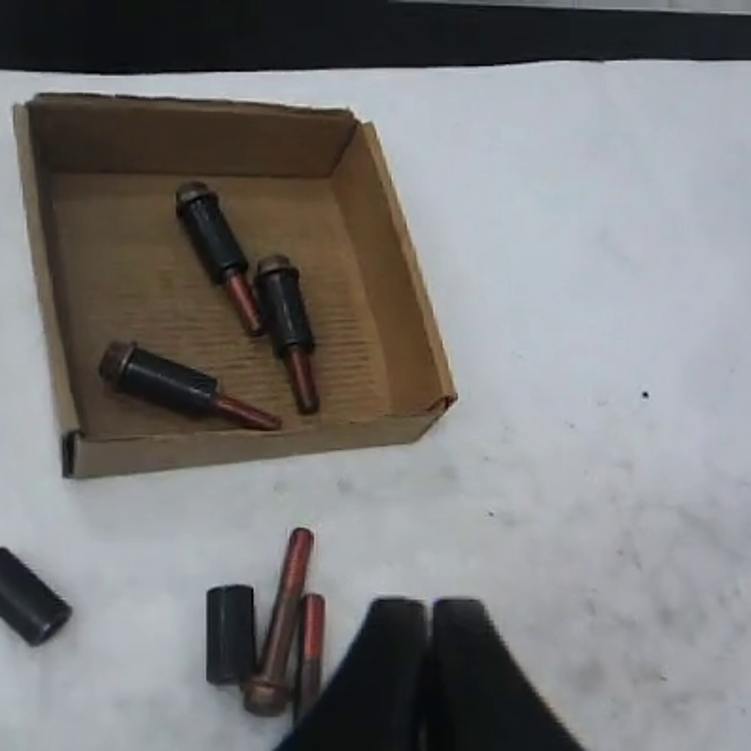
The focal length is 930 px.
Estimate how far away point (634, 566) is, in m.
0.432
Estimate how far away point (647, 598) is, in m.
0.427
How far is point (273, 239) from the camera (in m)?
0.442
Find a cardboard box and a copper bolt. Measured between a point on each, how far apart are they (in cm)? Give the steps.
Cardboard box: pixel (297, 174), depth ≈ 46.0 cm
Copper bolt: pixel (269, 695), depth ≈ 33.4 cm
Offset in the image plane ≈ 21.8 cm
Depth offset = 46.0 − 33.4 = 12.6 cm
Straight-line distance = √(offset in the image plane² + depth offset²) = √(21.8² + 12.6²) = 25.2 cm
